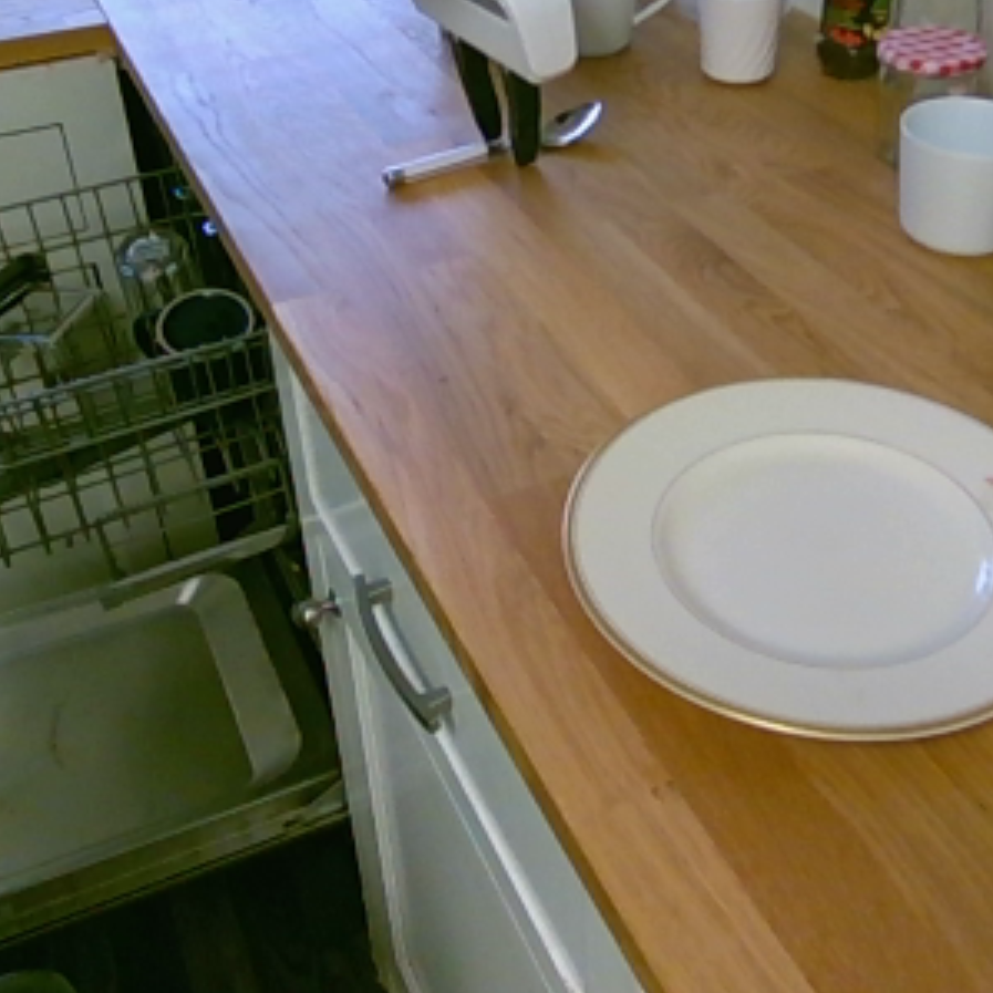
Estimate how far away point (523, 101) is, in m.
0.966
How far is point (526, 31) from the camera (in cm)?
88.6
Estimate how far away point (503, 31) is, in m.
0.916
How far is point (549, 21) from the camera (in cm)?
89.2
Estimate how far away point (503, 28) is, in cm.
91.4
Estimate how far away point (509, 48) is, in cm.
91.8
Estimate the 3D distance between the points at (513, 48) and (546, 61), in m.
0.029
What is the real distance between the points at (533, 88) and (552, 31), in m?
0.075
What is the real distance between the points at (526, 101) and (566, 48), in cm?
7.4
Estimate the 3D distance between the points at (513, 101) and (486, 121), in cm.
8.8
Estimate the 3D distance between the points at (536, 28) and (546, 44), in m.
0.014
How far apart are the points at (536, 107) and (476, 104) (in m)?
0.086
